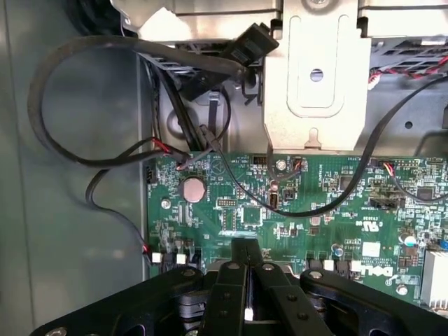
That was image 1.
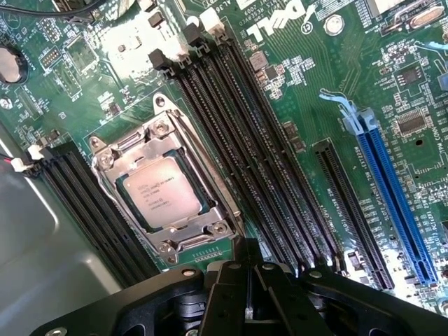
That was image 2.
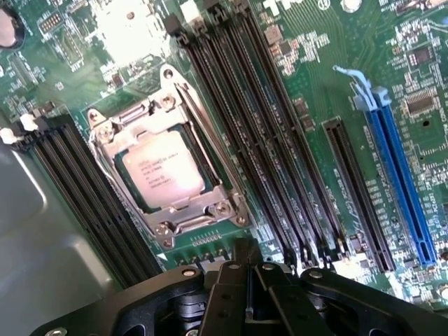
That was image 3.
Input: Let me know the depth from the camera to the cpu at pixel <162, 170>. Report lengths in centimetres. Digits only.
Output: 16.3
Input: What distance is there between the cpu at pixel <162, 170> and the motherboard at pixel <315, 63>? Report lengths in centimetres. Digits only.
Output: 10.1
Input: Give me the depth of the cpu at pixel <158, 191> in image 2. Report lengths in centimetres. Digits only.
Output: 16.9
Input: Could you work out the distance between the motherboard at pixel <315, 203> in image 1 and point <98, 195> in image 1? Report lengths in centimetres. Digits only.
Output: 16.0
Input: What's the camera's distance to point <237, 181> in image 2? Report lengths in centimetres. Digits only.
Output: 15.7
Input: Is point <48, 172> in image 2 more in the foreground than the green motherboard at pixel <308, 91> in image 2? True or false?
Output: False.
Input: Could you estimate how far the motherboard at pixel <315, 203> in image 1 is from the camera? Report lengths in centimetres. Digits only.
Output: 22.3
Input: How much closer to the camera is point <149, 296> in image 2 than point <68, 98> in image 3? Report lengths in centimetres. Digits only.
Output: 8.1
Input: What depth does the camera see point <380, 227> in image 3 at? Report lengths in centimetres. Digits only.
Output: 15.5
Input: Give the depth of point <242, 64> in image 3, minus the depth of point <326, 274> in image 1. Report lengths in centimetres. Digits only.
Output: 3.3
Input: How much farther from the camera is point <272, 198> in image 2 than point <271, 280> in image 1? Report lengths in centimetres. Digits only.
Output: 5.6
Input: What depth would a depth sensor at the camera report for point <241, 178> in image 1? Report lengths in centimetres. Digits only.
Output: 22.7
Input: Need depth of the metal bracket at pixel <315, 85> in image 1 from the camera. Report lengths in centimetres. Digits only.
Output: 13.3
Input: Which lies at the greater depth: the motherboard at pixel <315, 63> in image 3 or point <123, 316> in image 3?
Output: motherboard at pixel <315, 63> in image 3
